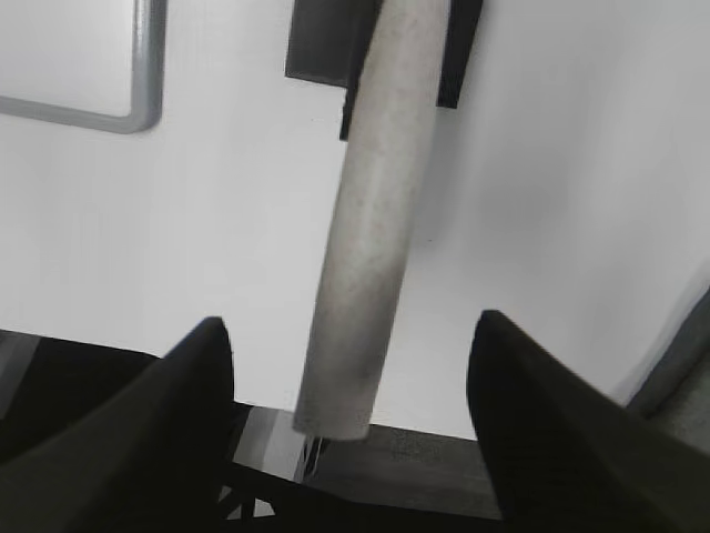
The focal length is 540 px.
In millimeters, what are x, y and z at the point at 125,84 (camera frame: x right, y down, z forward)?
(-103, -72, 245)

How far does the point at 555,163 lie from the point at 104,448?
23.8 centimetres

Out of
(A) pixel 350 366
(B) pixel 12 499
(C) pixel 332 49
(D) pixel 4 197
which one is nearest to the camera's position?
(B) pixel 12 499

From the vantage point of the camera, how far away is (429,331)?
29.9 centimetres

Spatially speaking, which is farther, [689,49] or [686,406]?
[686,406]

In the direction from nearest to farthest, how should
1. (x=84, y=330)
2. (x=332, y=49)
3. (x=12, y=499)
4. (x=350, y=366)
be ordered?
(x=12, y=499)
(x=350, y=366)
(x=332, y=49)
(x=84, y=330)

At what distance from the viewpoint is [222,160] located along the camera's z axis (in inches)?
10.35

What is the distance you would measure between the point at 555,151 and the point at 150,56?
18.9 centimetres

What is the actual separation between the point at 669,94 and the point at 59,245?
0.996ft

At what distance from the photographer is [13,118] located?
25.5 centimetres

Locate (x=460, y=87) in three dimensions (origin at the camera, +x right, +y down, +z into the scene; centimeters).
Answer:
(4.7, -7.1, 24.6)

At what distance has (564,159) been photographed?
0.261m

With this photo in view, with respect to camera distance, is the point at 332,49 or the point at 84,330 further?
the point at 84,330

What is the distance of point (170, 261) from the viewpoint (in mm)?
284

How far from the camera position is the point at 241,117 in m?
0.255

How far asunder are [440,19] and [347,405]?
91 millimetres

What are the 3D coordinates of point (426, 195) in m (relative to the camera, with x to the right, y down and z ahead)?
(0.034, -0.025, 0.269)

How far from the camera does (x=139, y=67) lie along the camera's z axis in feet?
0.791

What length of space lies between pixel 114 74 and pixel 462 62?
0.154m

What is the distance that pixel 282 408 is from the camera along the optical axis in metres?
0.320

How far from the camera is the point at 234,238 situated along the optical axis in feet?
0.913

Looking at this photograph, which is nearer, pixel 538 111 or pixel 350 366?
pixel 350 366

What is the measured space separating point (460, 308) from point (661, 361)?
116 millimetres
